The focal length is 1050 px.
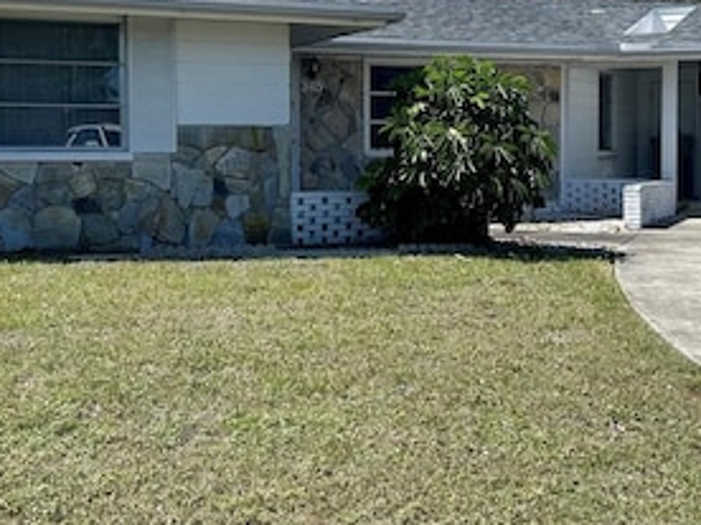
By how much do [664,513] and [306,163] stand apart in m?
10.7

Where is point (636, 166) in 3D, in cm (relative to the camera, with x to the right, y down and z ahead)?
(507, -172, 1846)

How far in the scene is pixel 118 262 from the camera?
9974 mm

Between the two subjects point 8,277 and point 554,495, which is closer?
point 554,495

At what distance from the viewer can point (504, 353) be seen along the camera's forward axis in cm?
665

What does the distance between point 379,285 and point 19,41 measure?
475 centimetres

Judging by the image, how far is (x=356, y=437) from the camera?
497 cm

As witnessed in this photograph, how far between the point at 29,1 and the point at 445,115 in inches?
174

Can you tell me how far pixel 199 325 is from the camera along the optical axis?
281 inches

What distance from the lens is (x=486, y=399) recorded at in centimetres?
565

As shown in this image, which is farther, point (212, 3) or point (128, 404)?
point (212, 3)

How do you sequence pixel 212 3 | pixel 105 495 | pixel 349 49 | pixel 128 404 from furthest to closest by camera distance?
pixel 349 49, pixel 212 3, pixel 128 404, pixel 105 495

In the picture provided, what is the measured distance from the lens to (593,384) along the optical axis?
6.01 m

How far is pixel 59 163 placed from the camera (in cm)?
1090

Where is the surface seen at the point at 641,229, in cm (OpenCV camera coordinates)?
(395, -46, 1419)

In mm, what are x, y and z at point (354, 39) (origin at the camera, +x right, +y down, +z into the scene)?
(53, -3040, 14069)

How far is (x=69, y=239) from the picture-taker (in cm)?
1099

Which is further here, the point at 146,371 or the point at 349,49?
the point at 349,49

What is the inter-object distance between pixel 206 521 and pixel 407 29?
12.5 metres

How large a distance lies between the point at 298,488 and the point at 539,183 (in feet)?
24.9

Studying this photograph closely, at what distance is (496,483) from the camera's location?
4.48 metres

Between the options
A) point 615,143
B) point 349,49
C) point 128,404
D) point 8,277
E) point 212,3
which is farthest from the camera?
point 615,143

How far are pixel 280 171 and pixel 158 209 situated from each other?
1424 millimetres
